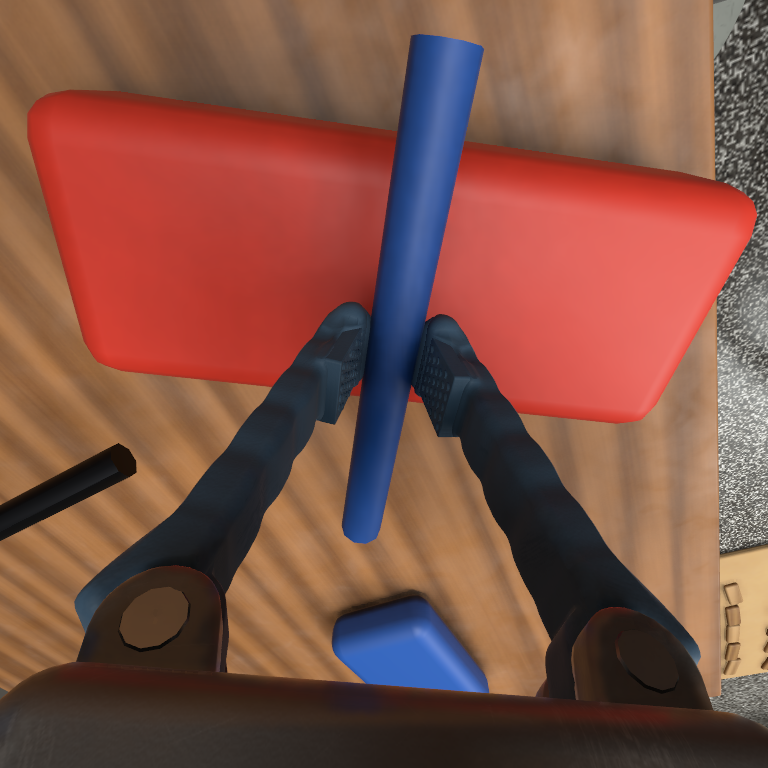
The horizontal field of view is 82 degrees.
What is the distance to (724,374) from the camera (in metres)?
1.326

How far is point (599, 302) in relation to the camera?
0.720ft

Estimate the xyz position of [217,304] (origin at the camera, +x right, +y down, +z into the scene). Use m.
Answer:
(-0.084, -0.040, 0.222)

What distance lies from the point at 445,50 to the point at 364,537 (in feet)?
0.632

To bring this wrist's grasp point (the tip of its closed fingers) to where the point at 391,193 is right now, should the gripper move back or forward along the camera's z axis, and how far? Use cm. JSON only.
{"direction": "back", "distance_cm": 4.0}

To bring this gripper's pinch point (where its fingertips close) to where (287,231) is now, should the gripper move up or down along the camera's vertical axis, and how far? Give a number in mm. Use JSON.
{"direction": "up", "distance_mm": 55}

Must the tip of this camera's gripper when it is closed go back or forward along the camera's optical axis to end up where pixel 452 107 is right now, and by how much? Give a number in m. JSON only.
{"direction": "back", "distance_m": 0.058}

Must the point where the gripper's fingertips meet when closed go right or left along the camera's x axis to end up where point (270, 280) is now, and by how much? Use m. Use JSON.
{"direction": "left", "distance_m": 0.059}

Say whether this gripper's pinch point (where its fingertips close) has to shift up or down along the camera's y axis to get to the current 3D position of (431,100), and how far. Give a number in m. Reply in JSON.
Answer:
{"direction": "up", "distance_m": 0.060}

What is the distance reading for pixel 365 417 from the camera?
178 millimetres

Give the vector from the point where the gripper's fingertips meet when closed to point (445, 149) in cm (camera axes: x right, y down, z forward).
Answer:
(1.4, -5.1, -5.3)

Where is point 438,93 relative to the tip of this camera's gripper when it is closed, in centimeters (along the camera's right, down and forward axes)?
(1.1, -6.1, -6.0)

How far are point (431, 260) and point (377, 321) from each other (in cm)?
2.8

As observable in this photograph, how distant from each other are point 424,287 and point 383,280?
1.4cm

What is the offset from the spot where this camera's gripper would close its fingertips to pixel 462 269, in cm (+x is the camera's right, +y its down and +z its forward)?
(3.5, -4.0, 3.5)

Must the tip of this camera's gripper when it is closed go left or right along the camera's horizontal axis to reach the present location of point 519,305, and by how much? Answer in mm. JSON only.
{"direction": "right", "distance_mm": 65}

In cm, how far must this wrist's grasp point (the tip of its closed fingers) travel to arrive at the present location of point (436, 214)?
5.7

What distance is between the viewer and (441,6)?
22.0 centimetres

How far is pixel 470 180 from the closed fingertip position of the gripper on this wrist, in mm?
83

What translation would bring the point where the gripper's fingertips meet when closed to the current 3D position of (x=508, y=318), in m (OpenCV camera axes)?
(0.061, -0.018, 0.049)
